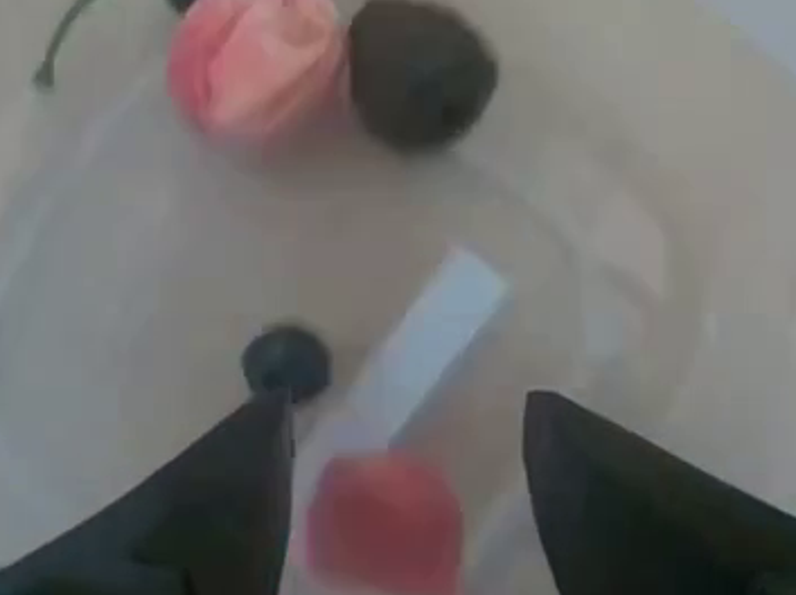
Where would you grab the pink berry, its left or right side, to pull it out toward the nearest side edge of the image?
Left.
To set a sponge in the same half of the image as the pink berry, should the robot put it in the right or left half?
Left.
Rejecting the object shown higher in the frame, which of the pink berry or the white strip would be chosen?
The white strip.
